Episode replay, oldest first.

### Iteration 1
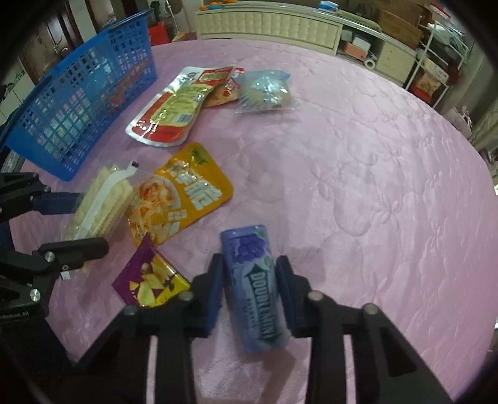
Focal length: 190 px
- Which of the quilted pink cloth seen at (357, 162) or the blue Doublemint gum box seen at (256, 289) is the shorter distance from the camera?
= blue Doublemint gum box
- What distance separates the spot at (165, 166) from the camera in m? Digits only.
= 0.137
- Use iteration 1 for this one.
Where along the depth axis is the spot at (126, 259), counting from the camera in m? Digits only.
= 0.113
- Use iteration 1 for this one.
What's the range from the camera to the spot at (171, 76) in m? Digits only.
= 0.204

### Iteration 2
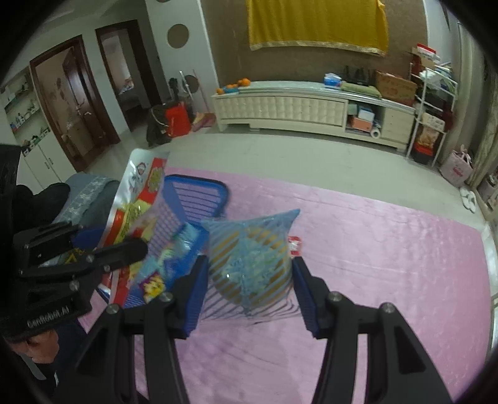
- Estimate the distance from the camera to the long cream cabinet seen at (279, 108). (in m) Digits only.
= 1.320
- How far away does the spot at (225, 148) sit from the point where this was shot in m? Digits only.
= 1.453
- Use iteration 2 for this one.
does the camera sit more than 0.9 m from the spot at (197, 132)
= Yes
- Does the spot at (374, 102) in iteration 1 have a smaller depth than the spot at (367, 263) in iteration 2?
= Yes
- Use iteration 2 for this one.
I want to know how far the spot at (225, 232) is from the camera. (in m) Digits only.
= 0.112
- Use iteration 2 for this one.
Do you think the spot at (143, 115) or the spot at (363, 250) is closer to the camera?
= spot at (363, 250)
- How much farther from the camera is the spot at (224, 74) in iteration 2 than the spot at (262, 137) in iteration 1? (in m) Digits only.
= 1.388
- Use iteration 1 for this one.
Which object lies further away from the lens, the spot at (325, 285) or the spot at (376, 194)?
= spot at (376, 194)
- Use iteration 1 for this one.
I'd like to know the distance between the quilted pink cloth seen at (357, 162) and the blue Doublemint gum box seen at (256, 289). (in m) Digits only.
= 0.131
